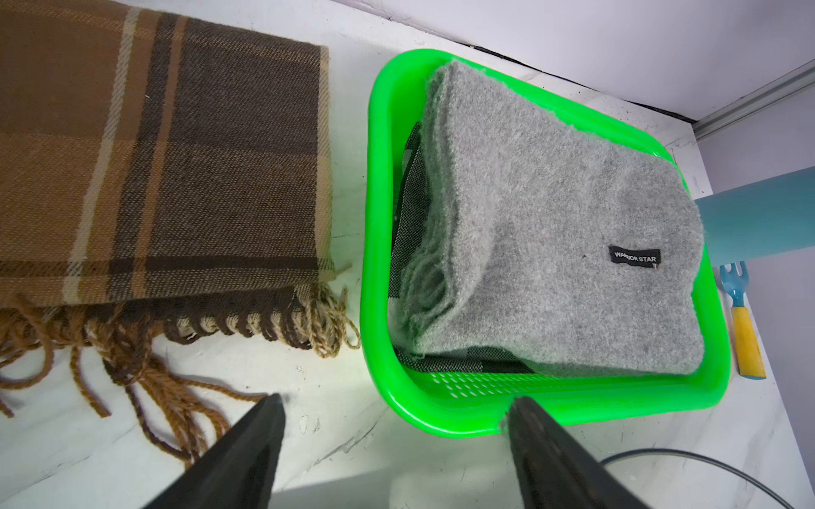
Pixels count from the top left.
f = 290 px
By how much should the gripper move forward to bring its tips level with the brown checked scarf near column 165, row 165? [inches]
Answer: 5.6 inches.
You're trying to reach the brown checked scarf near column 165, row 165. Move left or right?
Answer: Left.
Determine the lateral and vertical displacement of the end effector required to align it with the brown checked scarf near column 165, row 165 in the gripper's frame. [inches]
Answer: 6.6 inches left / 1.9 inches up.
